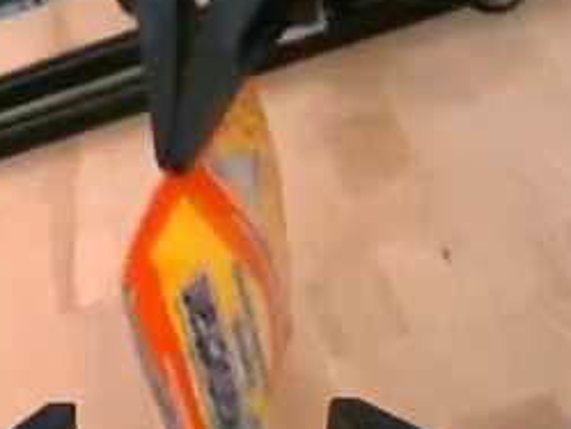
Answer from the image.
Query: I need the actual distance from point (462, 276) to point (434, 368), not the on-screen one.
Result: distance from point (462, 276) to point (434, 368) is roughly 2 inches
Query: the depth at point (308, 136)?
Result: The depth of point (308, 136) is 20 inches.
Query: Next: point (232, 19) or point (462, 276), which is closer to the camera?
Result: Of point (232, 19) and point (462, 276), the lower depth value goes to point (232, 19).
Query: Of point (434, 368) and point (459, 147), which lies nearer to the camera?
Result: Comparing how far point (434, 368) and point (459, 147) are from the camera, the nearer is point (434, 368).
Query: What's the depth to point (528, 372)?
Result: From the viewpoint of this photo, point (528, 372) is 15 inches away.
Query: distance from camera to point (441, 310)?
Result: Seen from the camera, point (441, 310) lies at a depth of 16 inches.
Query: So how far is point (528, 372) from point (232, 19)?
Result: In the real scene, point (528, 372) and point (232, 19) are separated by 9 inches, point to point.
